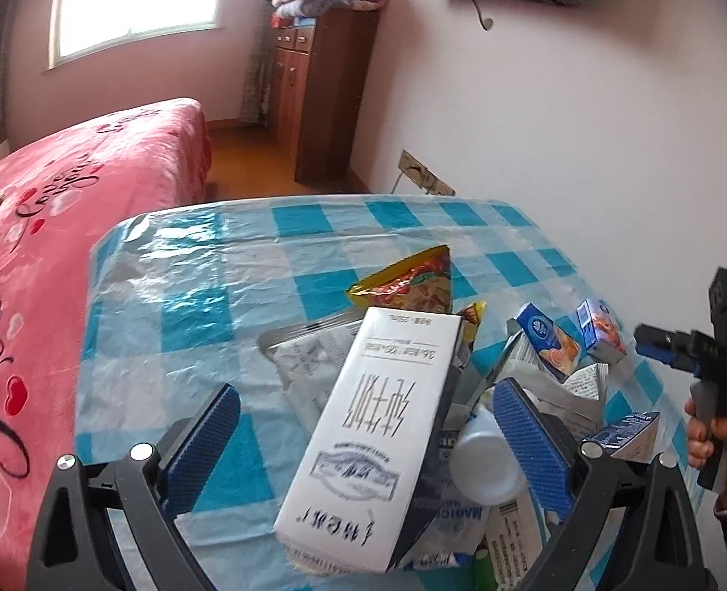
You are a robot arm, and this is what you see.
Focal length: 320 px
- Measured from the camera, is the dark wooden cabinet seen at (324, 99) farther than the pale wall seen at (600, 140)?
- Yes
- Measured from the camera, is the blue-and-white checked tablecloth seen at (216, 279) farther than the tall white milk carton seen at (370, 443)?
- Yes
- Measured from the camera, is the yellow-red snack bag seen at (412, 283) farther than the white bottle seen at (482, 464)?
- Yes
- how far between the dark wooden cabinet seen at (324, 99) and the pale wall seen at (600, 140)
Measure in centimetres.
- 123.0 cm
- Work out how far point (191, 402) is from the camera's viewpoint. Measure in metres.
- 0.167 m
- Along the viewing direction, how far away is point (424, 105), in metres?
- 0.975 m
